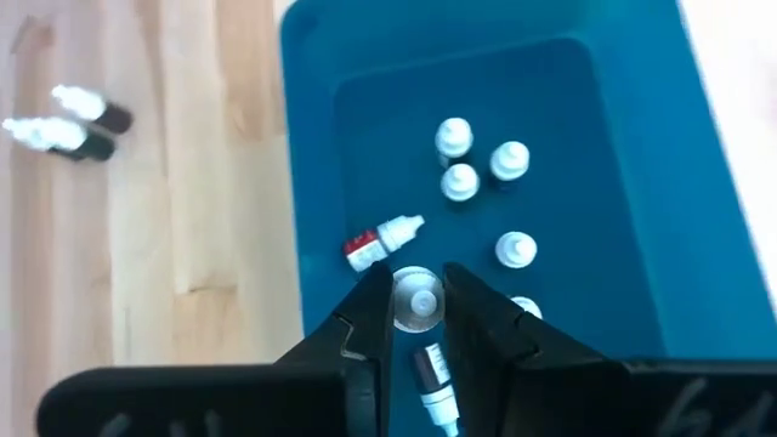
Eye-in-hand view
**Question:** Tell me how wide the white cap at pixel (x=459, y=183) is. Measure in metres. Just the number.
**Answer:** 0.019

